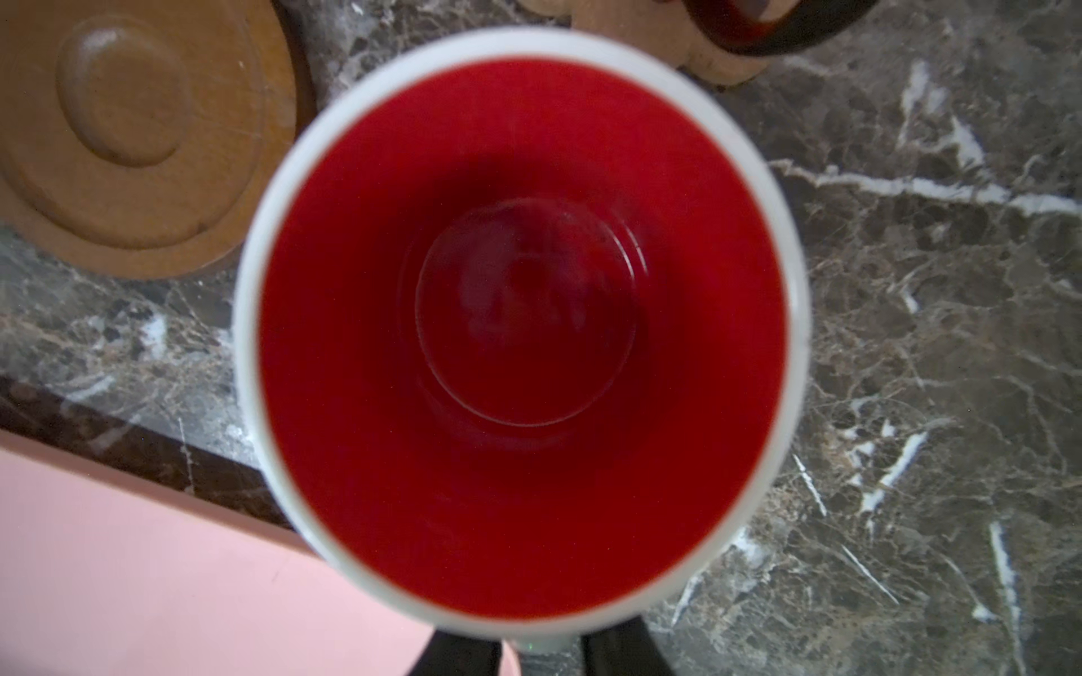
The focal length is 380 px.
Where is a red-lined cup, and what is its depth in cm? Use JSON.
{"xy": [524, 325], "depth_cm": 12.9}
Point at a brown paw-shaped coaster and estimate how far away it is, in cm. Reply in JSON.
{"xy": [648, 24], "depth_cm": 12.4}
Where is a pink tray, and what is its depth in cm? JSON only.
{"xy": [148, 583], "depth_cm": 14.8}
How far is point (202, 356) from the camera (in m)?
0.14
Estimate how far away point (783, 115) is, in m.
0.14
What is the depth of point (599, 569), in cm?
6.8
